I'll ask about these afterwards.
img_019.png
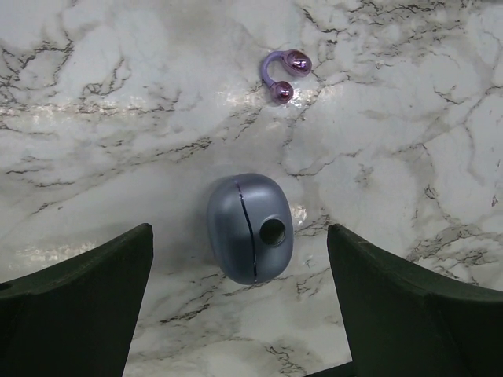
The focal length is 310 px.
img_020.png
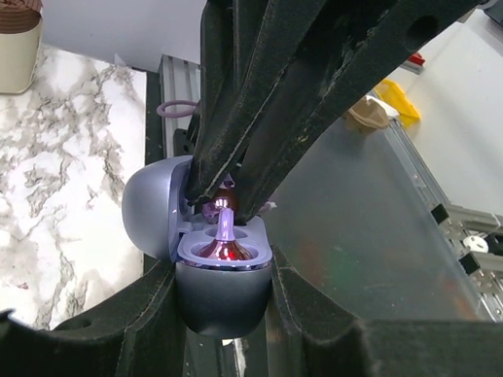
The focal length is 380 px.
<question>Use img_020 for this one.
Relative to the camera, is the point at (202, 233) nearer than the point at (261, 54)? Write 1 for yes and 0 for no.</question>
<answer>0</answer>
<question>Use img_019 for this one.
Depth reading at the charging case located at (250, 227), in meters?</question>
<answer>0.162m</answer>
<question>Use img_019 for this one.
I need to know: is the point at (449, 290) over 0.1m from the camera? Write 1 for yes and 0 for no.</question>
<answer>0</answer>
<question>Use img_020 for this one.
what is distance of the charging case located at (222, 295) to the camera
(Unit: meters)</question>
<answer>0.094m</answer>
